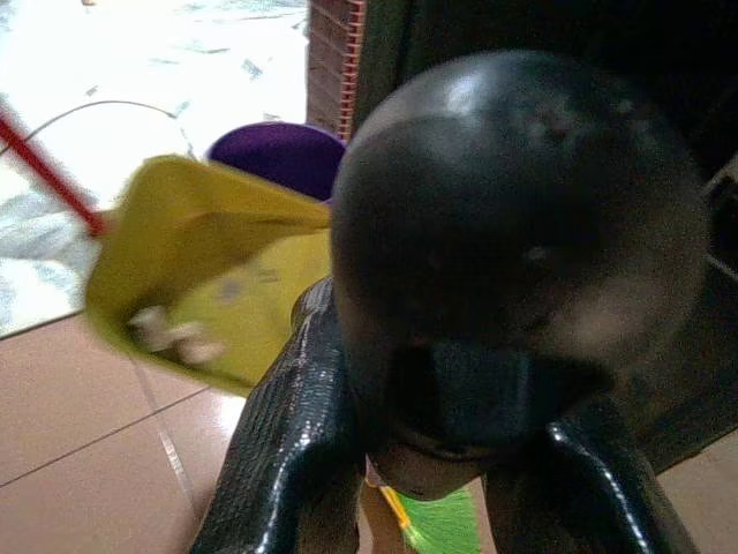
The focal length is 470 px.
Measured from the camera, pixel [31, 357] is 87cm away.
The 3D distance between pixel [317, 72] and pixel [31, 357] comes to 83cm.
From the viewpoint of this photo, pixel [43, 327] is 91cm away.
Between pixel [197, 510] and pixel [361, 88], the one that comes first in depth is pixel [197, 510].
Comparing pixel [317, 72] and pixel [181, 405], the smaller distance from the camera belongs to pixel [181, 405].
